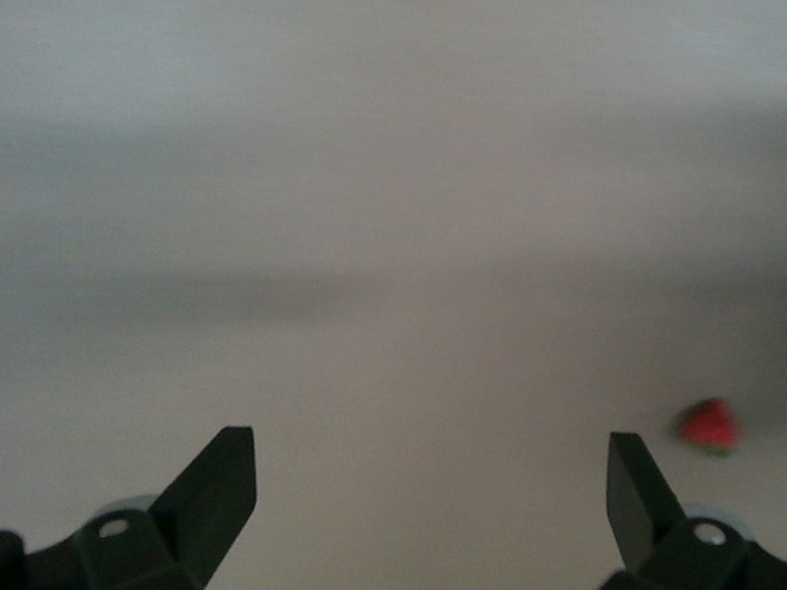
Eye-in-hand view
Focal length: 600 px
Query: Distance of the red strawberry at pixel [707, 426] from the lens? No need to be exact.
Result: Roughly 0.40 m.
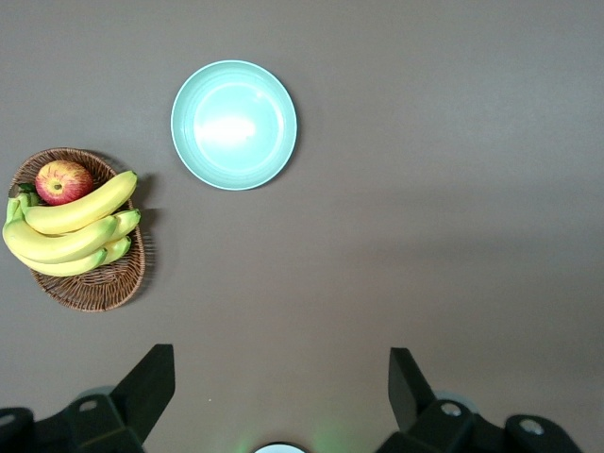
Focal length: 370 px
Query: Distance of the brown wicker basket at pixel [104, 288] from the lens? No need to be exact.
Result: Roughly 0.64 m.
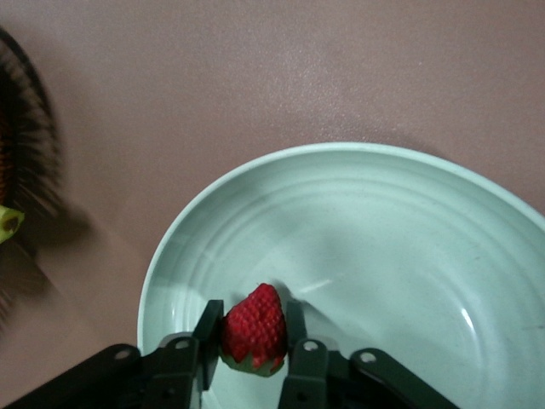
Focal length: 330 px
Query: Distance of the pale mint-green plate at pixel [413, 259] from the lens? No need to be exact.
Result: Roughly 0.14 m.
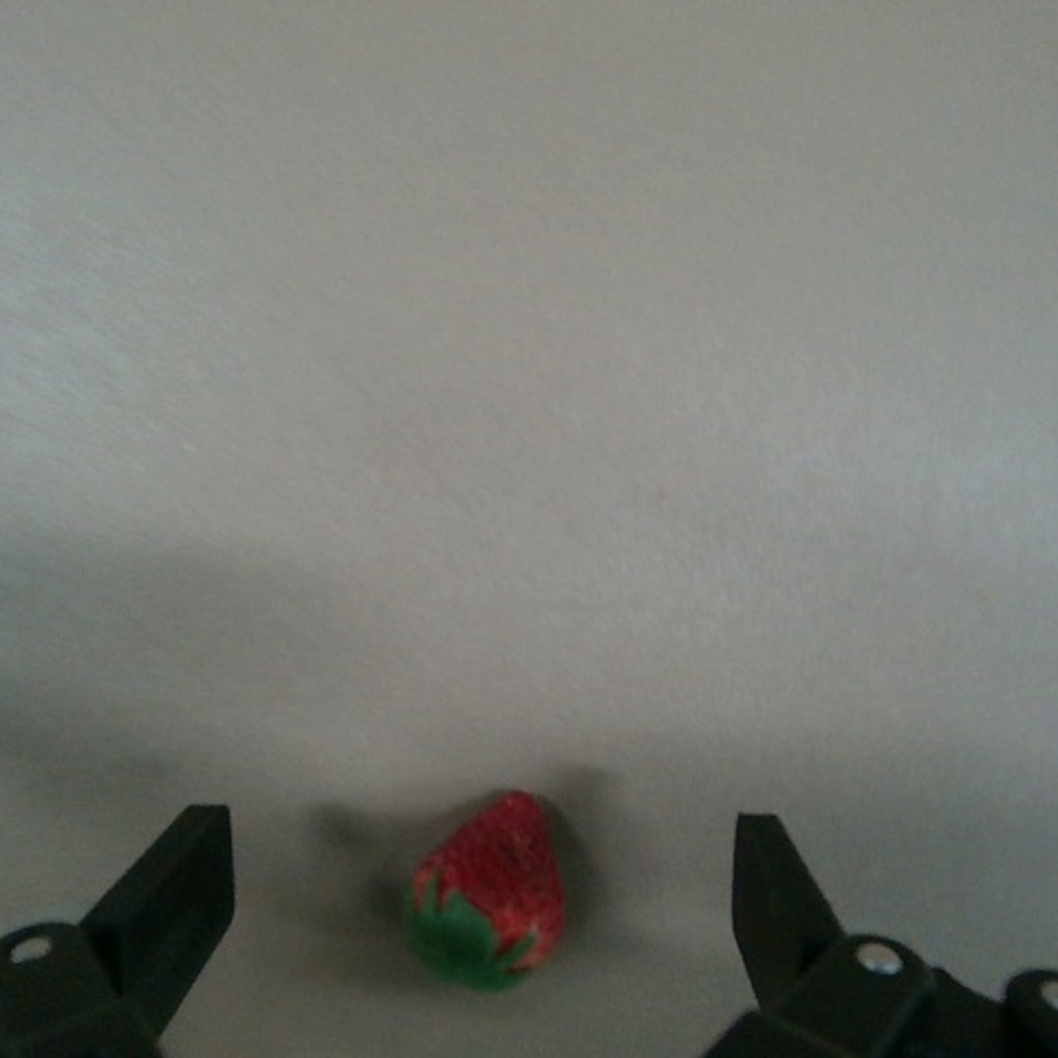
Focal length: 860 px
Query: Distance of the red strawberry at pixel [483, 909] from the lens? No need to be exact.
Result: Roughly 0.16 m.
